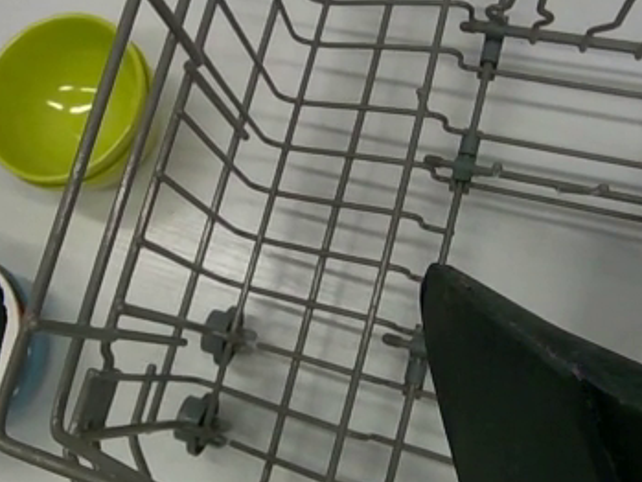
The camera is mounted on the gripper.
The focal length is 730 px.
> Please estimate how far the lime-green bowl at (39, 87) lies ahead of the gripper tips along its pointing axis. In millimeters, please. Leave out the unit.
284
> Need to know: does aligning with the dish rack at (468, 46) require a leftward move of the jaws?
No
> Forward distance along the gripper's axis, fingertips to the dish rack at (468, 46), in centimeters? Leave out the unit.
27.2
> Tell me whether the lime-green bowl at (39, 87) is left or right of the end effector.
left
